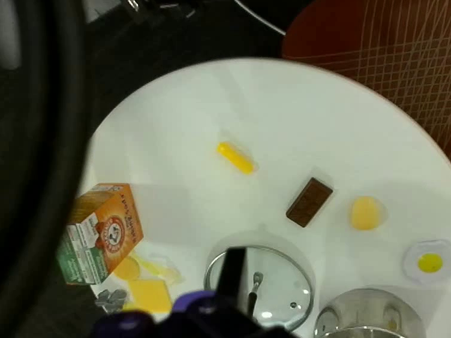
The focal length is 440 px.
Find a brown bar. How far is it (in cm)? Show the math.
Location: (316, 193)
Endpoints: (294, 222), (323, 183)
Apparent span = sqrt((323 - 294)**2 + (222 - 183)**2) = 49 px
Physical span ~ 6.7 cm
Depth = focal length * physical span / apparent span = 440 * 6.7 / 49 = 60.2 cm
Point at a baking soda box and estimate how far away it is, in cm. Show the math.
Location: (102, 233)
Endpoints: (62, 270), (132, 194)
Apparent span = sqrt((132 - 62)**2 + (270 - 194)**2) = 103 px
Physical span ~ 13.7 cm
Depth = focal length * physical span / apparent span = 440 * 13.7 / 103 = 58.5 cm
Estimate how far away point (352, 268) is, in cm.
62.0
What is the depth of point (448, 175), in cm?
54.2
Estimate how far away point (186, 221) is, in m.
0.64
